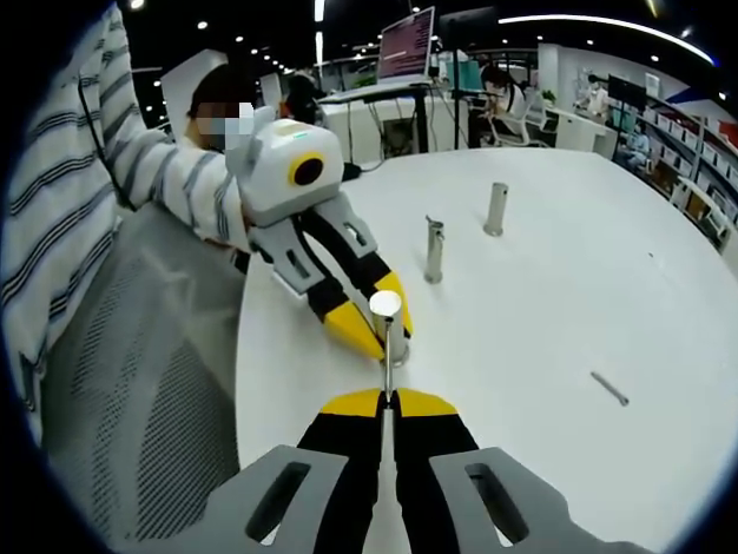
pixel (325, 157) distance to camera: 149 mm
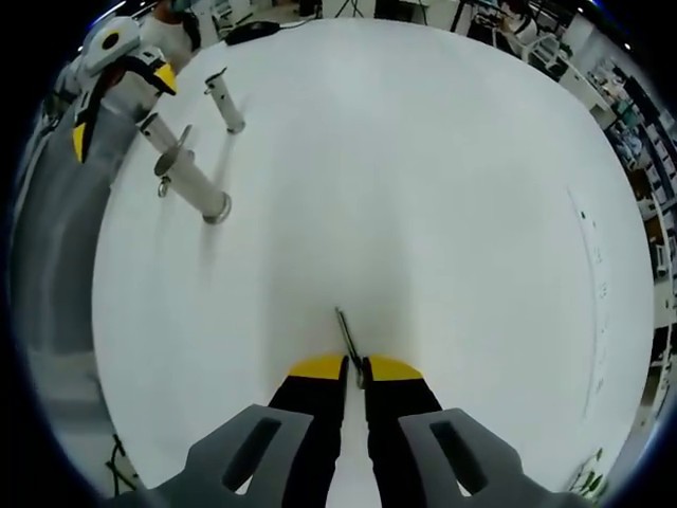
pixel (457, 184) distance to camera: 150 mm
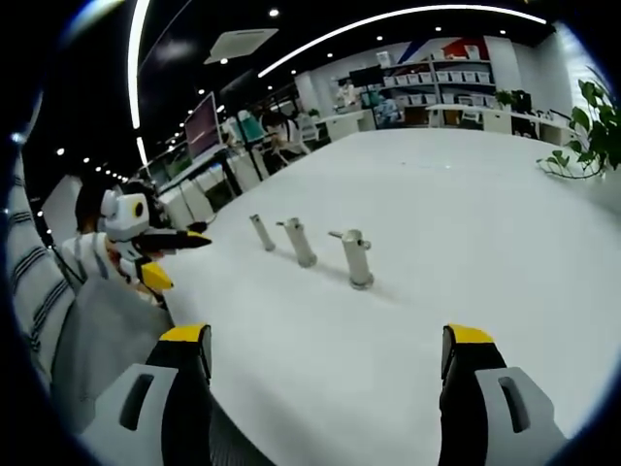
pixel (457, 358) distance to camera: 61 mm
